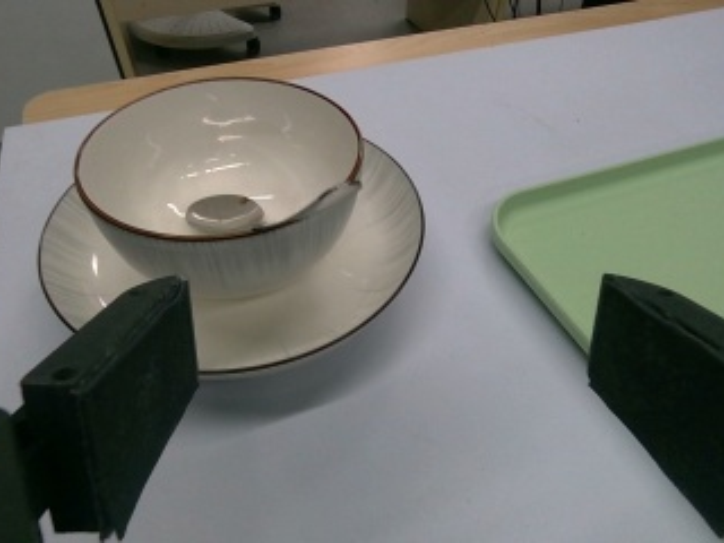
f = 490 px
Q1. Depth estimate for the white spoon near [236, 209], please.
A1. 0.232 m.

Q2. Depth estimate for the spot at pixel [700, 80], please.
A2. 0.420 m.

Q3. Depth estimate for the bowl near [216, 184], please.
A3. 0.238 m.

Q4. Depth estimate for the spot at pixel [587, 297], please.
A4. 0.244 m.

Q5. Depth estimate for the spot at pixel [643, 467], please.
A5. 0.190 m.

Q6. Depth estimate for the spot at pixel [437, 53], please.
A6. 0.483 m.

